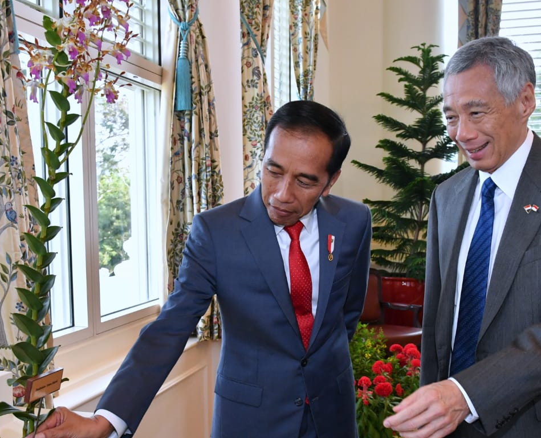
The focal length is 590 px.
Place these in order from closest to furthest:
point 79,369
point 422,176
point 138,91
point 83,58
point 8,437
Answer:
point 83,58 < point 8,437 < point 79,369 < point 138,91 < point 422,176

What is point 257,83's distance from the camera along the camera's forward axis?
378 centimetres

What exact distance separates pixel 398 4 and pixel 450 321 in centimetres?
528

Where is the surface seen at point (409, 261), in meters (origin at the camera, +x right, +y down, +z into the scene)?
(1.22, 0.38, 5.25)

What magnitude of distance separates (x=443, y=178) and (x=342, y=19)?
220 centimetres

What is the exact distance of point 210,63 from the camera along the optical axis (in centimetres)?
306

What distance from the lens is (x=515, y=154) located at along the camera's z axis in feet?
4.77

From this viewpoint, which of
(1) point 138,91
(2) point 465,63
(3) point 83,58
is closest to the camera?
(3) point 83,58

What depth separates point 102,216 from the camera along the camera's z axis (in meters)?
2.66

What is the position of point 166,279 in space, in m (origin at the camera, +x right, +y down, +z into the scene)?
(-0.49, 0.29, 2.77)

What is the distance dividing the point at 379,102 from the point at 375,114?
124 mm

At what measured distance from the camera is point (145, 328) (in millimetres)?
1407

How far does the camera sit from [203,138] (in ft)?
9.30

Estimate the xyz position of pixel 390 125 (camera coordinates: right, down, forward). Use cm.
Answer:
(110, -86, 553)

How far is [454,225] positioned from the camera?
5.17ft

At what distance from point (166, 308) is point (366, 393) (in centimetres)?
205

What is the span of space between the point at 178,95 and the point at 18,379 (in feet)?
7.26

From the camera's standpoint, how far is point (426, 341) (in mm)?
1617

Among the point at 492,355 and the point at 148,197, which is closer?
the point at 492,355

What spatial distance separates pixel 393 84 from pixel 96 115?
423cm

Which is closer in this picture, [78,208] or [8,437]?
[8,437]

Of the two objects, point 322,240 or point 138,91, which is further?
point 138,91

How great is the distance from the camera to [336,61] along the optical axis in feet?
20.9
